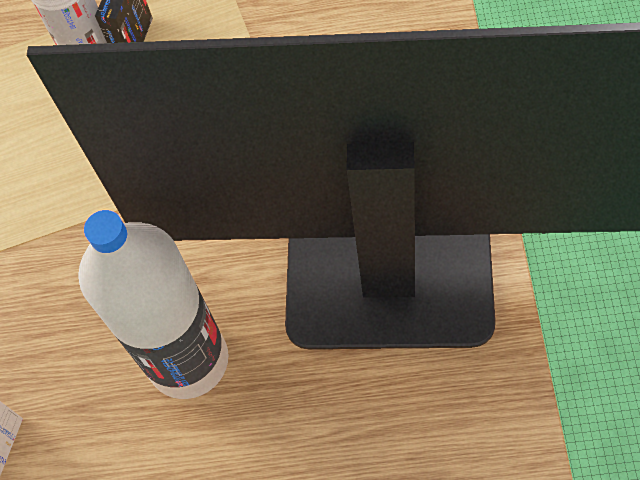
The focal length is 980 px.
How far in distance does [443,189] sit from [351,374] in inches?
9.53

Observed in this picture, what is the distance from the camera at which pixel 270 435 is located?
99.0 cm

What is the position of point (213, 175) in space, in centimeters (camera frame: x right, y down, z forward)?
(-9.4, -5.7, 86.1)

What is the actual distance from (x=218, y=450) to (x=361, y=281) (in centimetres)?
22.4

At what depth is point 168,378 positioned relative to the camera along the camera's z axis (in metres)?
0.954

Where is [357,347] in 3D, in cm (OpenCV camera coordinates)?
(3.9, 11.2, 101.6)

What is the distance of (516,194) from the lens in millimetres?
881

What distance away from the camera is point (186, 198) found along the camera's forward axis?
901 mm

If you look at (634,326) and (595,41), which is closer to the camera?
(595,41)

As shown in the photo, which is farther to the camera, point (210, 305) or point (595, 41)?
point (210, 305)

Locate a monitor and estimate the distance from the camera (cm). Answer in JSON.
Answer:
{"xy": [377, 114], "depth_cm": 76.8}

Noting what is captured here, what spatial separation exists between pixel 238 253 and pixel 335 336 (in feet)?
0.495

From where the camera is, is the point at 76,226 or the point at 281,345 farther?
the point at 76,226

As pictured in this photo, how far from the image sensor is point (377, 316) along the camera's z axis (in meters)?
1.026

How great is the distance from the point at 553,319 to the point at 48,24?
1.048 metres

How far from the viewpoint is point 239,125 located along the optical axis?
0.787 m

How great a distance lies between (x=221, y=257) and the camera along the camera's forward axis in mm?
1084

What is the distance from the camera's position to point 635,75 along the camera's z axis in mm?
715
